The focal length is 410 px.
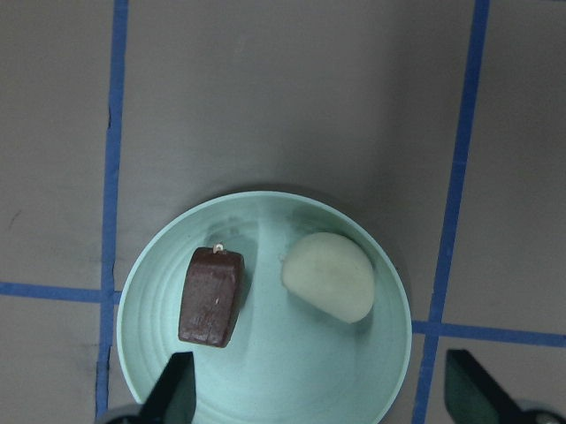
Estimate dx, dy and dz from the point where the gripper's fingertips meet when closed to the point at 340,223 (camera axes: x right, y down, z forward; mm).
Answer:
(24, -51, 109)

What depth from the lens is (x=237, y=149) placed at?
0.937 feet

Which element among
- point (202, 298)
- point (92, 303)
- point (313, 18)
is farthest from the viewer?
point (92, 303)

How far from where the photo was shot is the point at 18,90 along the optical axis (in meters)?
0.283

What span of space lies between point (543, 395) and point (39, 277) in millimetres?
386

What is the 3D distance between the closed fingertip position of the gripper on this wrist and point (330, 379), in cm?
15.8

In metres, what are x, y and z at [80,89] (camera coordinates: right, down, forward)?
(-0.143, -0.084, 0.282)

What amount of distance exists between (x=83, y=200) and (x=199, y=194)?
8.3 centimetres

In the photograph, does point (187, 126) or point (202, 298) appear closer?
point (202, 298)

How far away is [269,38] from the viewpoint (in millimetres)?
276

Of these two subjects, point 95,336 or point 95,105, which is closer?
point 95,105

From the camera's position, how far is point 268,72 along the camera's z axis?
0.279 m

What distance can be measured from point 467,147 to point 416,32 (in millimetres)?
86

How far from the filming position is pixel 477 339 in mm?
301

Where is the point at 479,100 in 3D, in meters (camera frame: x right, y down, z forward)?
(0.132, -0.076, 0.279)

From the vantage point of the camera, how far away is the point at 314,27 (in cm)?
27.5

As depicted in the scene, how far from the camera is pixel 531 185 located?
0.286 metres

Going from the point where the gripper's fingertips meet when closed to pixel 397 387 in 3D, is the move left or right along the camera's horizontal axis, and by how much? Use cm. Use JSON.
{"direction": "right", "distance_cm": 6.4}

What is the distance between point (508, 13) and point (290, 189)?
0.615 feet

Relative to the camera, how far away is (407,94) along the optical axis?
0.916 ft

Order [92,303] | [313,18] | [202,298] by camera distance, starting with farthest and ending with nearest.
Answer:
1. [92,303]
2. [313,18]
3. [202,298]

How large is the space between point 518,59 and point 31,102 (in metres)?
0.335

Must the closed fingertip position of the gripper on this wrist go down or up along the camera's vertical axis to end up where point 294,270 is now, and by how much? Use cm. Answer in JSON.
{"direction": "up", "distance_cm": 2.1}

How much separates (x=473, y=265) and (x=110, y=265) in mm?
263

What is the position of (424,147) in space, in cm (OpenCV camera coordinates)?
(9.6, -4.5, 28.4)

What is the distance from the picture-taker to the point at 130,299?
278 millimetres

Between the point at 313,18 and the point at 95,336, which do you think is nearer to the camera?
the point at 313,18
